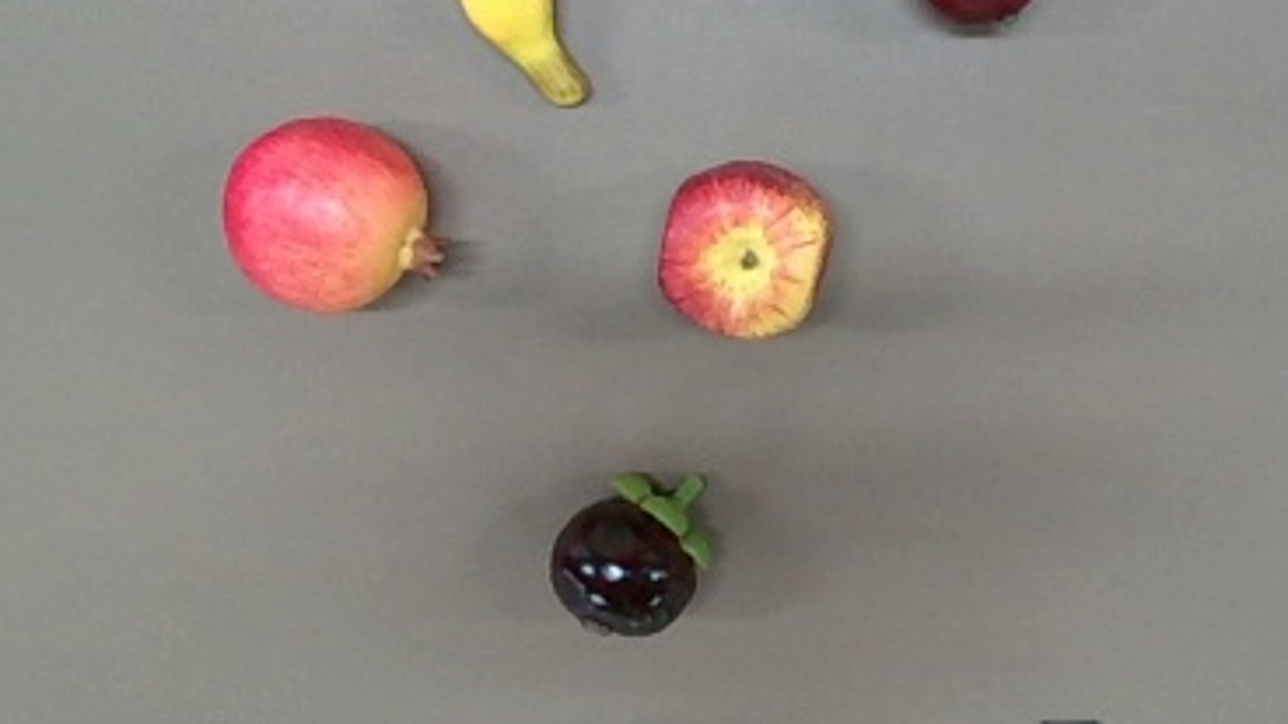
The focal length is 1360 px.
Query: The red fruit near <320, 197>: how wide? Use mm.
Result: 75 mm
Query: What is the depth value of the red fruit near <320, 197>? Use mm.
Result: 508 mm
